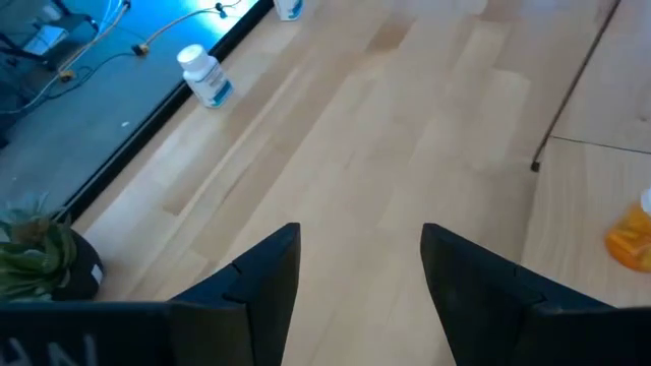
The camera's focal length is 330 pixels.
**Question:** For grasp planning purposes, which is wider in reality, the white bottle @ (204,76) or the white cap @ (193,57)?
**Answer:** white bottle

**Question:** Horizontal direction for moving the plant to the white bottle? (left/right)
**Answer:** right

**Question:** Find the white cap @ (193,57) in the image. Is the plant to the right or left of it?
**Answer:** left

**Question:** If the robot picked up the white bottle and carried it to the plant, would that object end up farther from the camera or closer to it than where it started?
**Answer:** closer

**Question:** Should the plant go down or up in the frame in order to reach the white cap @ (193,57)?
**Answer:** up

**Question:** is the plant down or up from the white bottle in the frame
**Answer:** down

